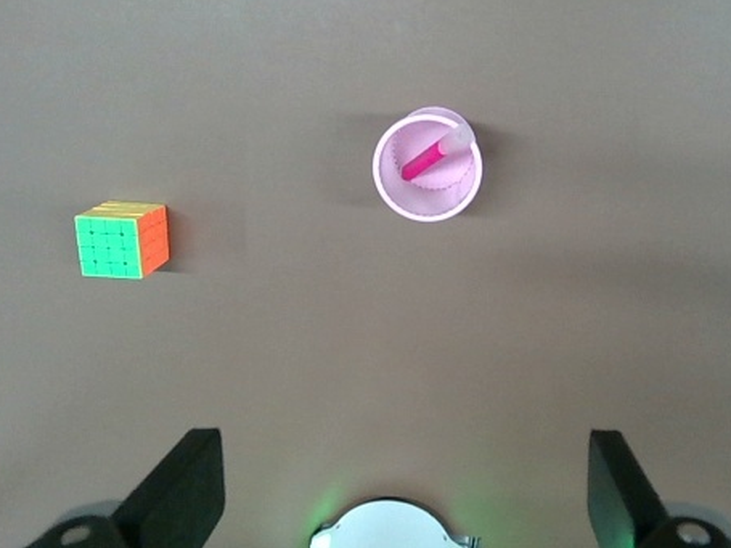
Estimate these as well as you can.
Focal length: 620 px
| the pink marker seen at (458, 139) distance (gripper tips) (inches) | 14.7 |
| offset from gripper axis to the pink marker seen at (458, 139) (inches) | 0.8 right, then 4.3 up |
